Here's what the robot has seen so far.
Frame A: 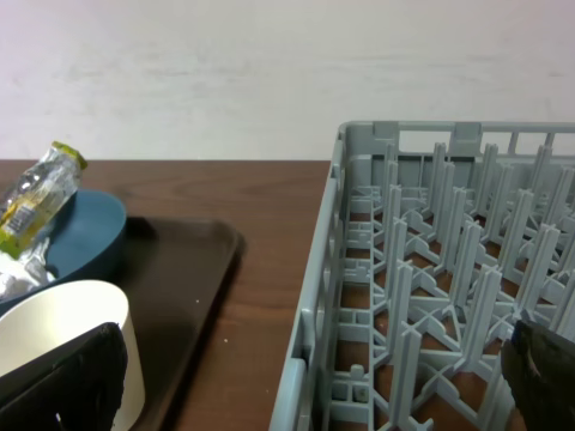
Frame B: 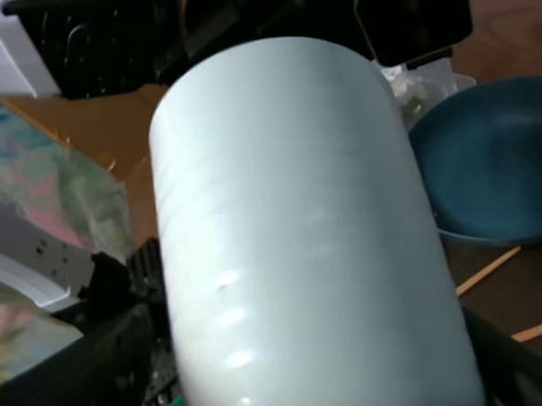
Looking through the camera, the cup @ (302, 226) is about 69 mm away.
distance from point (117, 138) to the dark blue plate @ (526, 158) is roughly 844 mm
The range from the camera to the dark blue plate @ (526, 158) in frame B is 361 mm.
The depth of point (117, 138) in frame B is 907 mm.
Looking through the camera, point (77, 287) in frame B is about 428 mm away.
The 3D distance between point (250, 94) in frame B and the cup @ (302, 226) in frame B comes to 33 mm.
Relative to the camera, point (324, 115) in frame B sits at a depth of 79 mm.
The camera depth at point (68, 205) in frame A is 450 mm.
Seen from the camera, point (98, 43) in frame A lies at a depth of 566 mm.
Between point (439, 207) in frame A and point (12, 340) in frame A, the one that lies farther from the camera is point (439, 207) in frame A.
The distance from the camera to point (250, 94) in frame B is 81 mm.
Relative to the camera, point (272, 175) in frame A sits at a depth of 571 mm.
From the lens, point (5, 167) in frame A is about 664 mm away.
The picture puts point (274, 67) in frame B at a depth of 84 mm.
